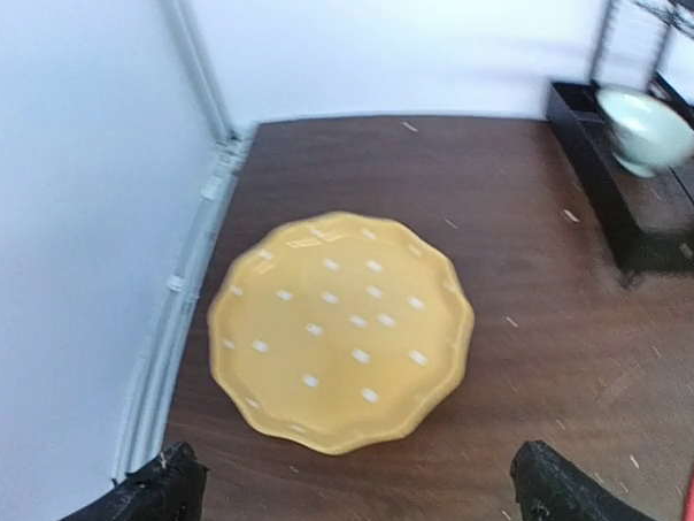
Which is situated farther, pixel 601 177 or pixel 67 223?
pixel 601 177

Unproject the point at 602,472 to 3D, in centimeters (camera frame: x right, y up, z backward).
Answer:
(18.2, -15.1, -20.5)

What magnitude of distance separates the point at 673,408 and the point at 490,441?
16.5 cm

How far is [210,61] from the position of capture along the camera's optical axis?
42.5cm

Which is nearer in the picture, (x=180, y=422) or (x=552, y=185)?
(x=180, y=422)

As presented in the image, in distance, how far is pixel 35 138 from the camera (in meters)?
0.214

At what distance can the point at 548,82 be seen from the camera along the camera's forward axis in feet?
1.336

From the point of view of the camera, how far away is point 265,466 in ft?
0.802

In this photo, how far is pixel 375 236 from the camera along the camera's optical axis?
331mm

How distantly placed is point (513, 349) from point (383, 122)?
31.3 cm

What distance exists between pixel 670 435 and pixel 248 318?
1.172 ft

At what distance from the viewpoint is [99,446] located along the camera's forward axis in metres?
0.262

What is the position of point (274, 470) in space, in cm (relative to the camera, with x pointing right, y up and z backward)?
(-5.2, -14.8, -24.2)

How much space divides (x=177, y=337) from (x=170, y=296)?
0.208 ft

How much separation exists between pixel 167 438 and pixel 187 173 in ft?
0.993

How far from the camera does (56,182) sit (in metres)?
0.241

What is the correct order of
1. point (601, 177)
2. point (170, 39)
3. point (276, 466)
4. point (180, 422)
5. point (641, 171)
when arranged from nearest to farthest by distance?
point (276, 466), point (180, 422), point (601, 177), point (641, 171), point (170, 39)

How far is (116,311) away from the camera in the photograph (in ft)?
1.016

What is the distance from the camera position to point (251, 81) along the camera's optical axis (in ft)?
1.473

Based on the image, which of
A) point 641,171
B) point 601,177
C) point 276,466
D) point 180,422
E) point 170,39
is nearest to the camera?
point 276,466

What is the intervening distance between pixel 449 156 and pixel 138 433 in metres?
0.417

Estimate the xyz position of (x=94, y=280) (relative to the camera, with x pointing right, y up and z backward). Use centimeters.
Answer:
(-21.7, -1.6, -28.5)

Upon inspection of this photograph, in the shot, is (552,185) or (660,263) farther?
(552,185)
